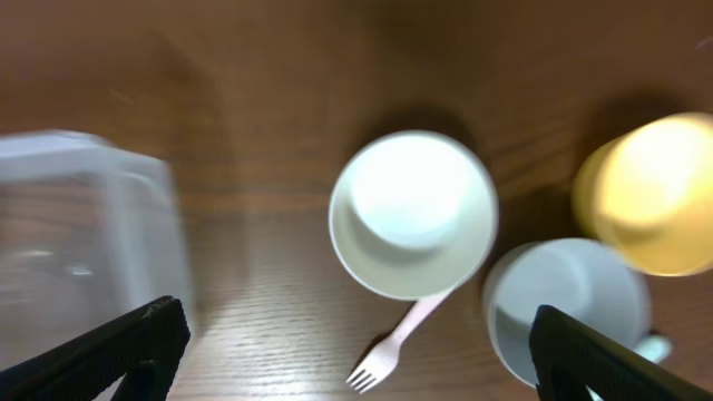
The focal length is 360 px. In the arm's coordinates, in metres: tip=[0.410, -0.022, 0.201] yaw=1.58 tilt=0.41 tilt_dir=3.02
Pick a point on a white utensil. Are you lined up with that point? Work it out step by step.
White utensil: at (380, 362)
Where the gripper would land: (340, 242)
Error right in the image ~ 0.035 m
Error up in the image ~ -0.107 m
Image right, in the arm's axes = (cos(yaw), sin(yaw)) = (cos(1.58), sin(1.58)) = (-0.009, 1.000)
Image up, in the arm's axes = (-sin(yaw), cos(yaw)) = (-1.000, -0.009)
Move = error right * image right + error up * image up = 0.035 * (-0.009, 1.000) + (-0.107) * (-1.000, -0.009) = (0.107, 0.036) m
Target = tip + move = (0.410, -0.022) + (0.107, 0.036) = (0.517, 0.014) m
Distance to move = sqrt(0.107**2 + 0.036**2) = 0.113 m
Lined up (within 0.02 m)? 0.113 >= 0.02, so no
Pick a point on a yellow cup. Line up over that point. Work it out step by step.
Yellow cup: at (642, 194)
Where the gripper would land: (340, 242)
Error right in the image ~ 0.264 m
Error up in the image ~ 0.037 m
Image right, in the arm's axes = (cos(yaw), sin(yaw)) = (cos(1.58), sin(1.58)) = (-0.009, 1.000)
Image up, in the arm's axes = (-sin(yaw), cos(yaw)) = (-1.000, -0.009)
Move = error right * image right + error up * image up = 0.264 * (-0.009, 1.000) + 0.037 * (-1.000, -0.009) = (-0.039, 0.264) m
Target = tip + move = (0.410, -0.022) + (-0.039, 0.264) = (0.371, 0.242) m
Distance to move = sqrt((-0.039)**2 + 0.264**2) = 0.267 m
Lined up already (within 0.02 m)? 0.267 >= 0.02, so no
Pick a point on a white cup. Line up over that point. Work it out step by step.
White cup: at (565, 273)
Where the gripper would land: (340, 242)
Error right in the image ~ 0.198 m
Error up in the image ~ -0.034 m
Image right, in the arm's axes = (cos(yaw), sin(yaw)) = (cos(1.58), sin(1.58)) = (-0.009, 1.000)
Image up, in the arm's axes = (-sin(yaw), cos(yaw)) = (-1.000, -0.009)
Move = error right * image right + error up * image up = 0.198 * (-0.009, 1.000) + (-0.034) * (-1.000, -0.009) = (0.032, 0.198) m
Target = tip + move = (0.410, -0.022) + (0.032, 0.198) = (0.442, 0.176) m
Distance to move = sqrt(0.032**2 + 0.198**2) = 0.201 m
Lined up already (within 0.02 m)? 0.201 >= 0.02, so no
